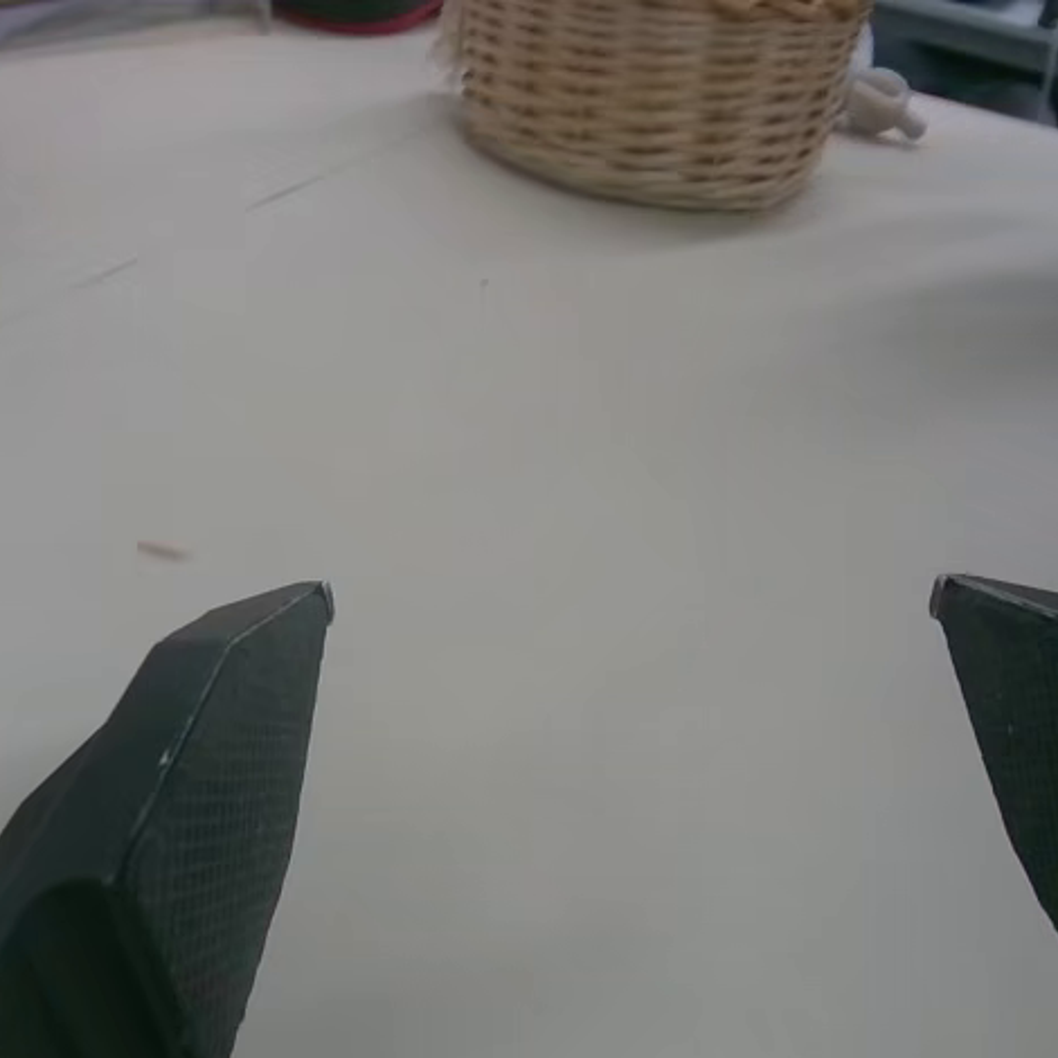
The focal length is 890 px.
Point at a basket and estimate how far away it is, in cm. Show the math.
Position in the image: (665, 102)
Edges: (462, 104), (840, 104)
Size in pixels = 840 - 462 = 378 px
Real size ≈ 17.6 cm
Distance = focal length * real size / size in pixels = 890 * 17.6 / 378 = 41.4 cm
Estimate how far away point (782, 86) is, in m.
0.38
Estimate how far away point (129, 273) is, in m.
0.30
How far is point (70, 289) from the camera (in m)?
0.29
